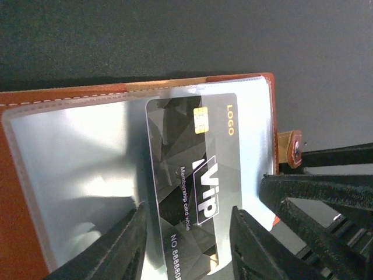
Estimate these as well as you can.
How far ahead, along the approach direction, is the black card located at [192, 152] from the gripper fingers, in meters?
0.017 meters.
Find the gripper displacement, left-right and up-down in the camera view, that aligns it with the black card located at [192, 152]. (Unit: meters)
Right: 0.002 meters, then up: 0.023 meters.
